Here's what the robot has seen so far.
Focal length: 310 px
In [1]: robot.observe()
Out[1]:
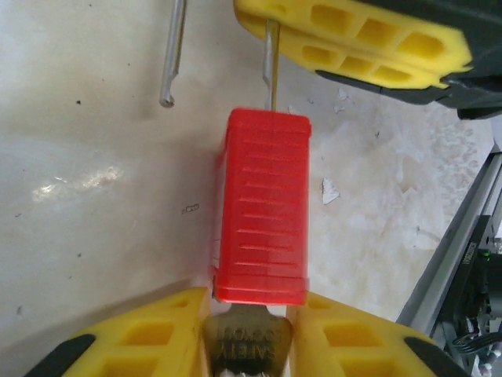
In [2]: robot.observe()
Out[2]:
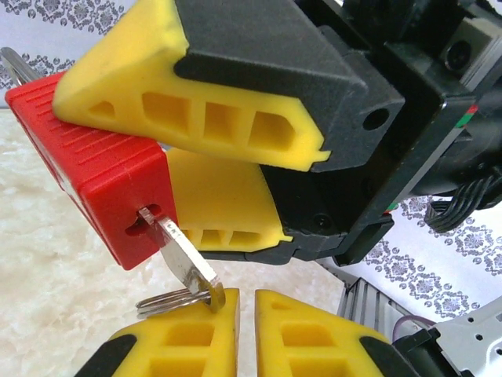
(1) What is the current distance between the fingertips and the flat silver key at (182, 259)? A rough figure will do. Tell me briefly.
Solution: 33 mm from the fingertips.
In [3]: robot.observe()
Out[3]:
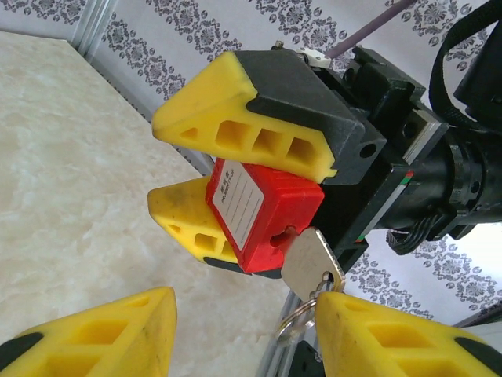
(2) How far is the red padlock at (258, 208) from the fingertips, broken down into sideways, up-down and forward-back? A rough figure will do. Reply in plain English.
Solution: About 4 mm to the right, 21 mm up and 21 mm forward.
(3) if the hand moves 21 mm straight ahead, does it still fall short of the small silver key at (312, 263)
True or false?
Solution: False
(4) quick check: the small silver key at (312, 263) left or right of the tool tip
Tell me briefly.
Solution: Confirmed: right.
